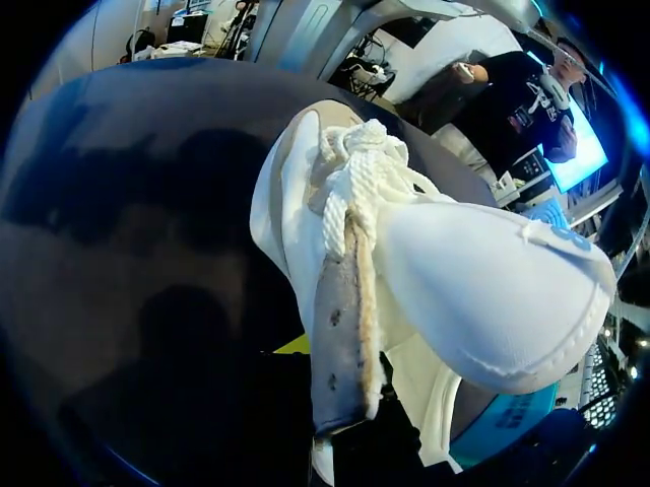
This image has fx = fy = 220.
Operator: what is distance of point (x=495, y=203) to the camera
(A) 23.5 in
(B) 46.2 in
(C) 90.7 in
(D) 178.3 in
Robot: (A)
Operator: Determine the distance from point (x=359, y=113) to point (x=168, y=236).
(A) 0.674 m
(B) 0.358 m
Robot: (B)
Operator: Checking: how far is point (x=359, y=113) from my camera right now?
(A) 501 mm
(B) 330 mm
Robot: (B)
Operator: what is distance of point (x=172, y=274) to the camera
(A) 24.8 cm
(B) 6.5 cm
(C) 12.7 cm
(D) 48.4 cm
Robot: (C)
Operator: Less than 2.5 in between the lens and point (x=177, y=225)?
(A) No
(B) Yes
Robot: (A)
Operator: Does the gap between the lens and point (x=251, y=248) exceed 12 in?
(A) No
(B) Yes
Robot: (A)
